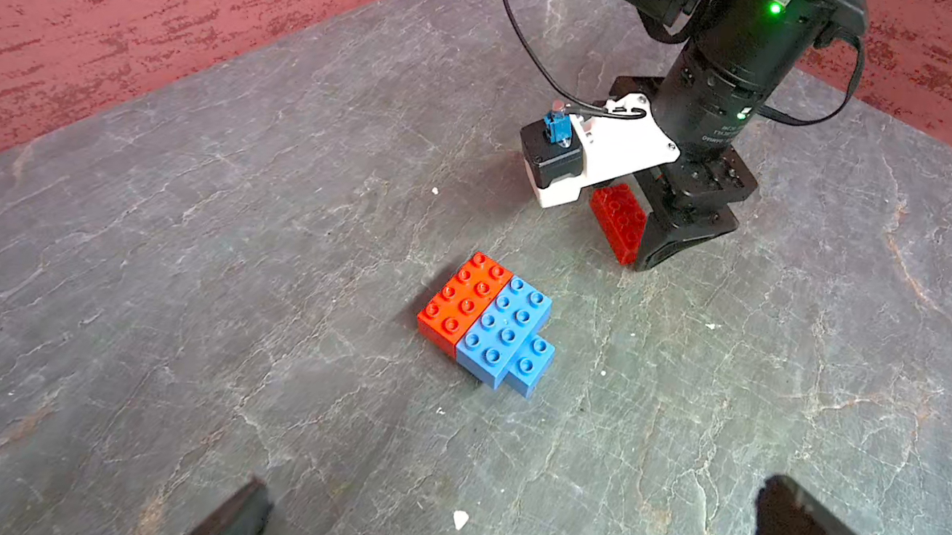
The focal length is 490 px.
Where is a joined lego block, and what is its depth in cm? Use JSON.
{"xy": [519, 312], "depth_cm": 31.6}
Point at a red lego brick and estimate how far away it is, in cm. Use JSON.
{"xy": [471, 291], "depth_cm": 32.7}
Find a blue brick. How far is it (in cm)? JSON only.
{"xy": [533, 357], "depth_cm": 32.0}
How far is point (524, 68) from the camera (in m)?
0.550
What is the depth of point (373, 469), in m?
0.291
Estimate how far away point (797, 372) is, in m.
0.352
